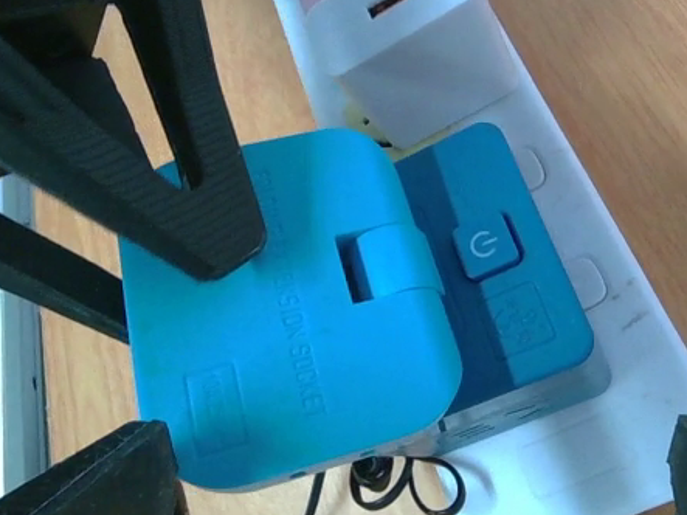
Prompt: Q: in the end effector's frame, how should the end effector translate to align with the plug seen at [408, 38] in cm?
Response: 0.4 to the left; 4.9 up

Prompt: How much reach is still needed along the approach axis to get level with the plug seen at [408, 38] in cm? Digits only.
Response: 10.2

